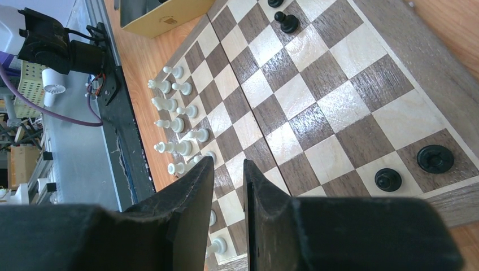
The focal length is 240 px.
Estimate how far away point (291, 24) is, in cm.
21.1
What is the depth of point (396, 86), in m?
0.17
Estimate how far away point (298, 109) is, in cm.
21.1
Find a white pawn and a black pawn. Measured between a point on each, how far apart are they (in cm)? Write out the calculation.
White pawn: at (185, 87), depth ≈ 30.1 cm
Black pawn: at (434, 155), depth ≈ 14.5 cm
Offset in the image plane ≈ 19.6 cm
Depth offset = 30.1 − 14.5 = 15.6 cm
Distance = √(offset in the image plane² + depth offset²) = √(19.6² + 15.6²) = 25.1 cm
